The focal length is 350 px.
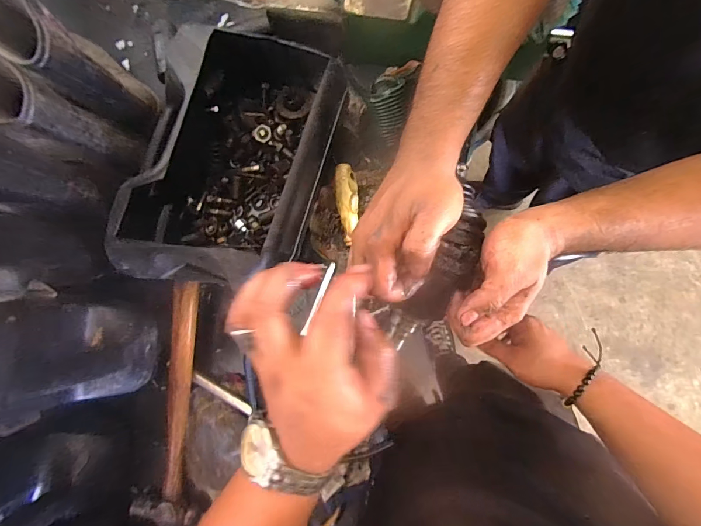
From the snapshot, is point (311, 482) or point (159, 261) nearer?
point (311, 482)

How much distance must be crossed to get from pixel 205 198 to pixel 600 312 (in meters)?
1.353

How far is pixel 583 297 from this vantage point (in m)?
1.263

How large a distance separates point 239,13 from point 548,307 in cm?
126.6

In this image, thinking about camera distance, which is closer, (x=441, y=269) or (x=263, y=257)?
(x=441, y=269)

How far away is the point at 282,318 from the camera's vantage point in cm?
19.9

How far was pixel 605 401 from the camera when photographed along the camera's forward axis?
0.382 metres

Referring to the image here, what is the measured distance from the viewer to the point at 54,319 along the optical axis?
37.7cm

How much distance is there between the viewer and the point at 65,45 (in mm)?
370

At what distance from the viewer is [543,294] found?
1278 millimetres

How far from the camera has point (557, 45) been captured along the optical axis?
0.400 metres

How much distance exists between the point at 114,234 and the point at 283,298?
1.082ft

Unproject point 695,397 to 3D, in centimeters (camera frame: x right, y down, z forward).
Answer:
(116.5, 45.3, 118.5)

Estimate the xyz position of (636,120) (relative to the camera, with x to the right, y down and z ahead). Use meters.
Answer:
(0.329, -0.164, 0.403)

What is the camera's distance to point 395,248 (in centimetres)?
27.6

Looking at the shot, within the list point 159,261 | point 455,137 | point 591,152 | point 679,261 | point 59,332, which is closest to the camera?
point 455,137

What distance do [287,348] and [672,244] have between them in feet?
1.087

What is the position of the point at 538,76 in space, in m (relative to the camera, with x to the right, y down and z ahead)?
(0.313, -0.309, 0.583)

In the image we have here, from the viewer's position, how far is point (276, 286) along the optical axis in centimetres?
20.1

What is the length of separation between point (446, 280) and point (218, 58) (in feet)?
1.502

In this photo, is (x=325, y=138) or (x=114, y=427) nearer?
(x=325, y=138)

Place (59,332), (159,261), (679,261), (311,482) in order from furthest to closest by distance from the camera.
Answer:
(679,261), (159,261), (59,332), (311,482)

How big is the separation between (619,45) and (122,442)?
0.813 m
